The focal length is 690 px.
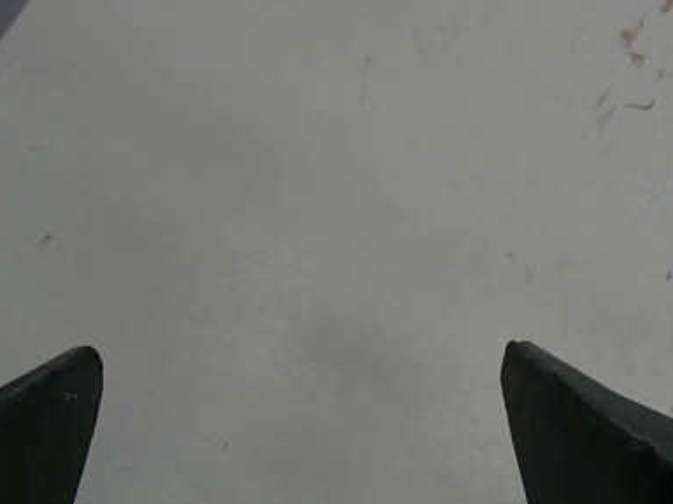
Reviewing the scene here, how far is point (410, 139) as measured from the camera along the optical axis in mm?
343

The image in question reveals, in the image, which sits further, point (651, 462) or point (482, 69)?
point (482, 69)

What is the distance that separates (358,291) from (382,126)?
0.09 meters

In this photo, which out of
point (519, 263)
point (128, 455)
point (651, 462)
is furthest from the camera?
point (519, 263)

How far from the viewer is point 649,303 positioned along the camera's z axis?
0.32 m

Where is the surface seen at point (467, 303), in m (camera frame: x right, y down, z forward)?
(0.061, 0.024, 0.322)

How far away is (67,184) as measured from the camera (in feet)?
1.09

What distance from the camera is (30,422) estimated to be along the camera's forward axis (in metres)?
0.11

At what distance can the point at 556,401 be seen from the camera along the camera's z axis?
0.374 ft

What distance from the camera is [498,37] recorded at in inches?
14.14

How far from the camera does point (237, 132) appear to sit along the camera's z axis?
343 mm

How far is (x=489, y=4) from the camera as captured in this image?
36.4 centimetres

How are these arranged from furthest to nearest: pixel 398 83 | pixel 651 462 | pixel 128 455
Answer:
pixel 398 83 > pixel 128 455 > pixel 651 462

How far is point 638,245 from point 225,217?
0.20 m

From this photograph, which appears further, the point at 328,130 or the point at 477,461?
the point at 328,130

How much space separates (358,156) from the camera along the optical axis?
1.116 ft

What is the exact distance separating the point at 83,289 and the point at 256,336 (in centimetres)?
8.5

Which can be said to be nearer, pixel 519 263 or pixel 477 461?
pixel 477 461

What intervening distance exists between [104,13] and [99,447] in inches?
8.71

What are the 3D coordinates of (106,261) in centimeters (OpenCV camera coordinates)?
(-10.9, 0.4, 32.4)

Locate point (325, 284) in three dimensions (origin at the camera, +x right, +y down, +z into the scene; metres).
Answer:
(-0.005, 0.015, 0.323)

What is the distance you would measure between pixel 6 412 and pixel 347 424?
8.41 inches

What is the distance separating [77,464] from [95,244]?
20.6 cm
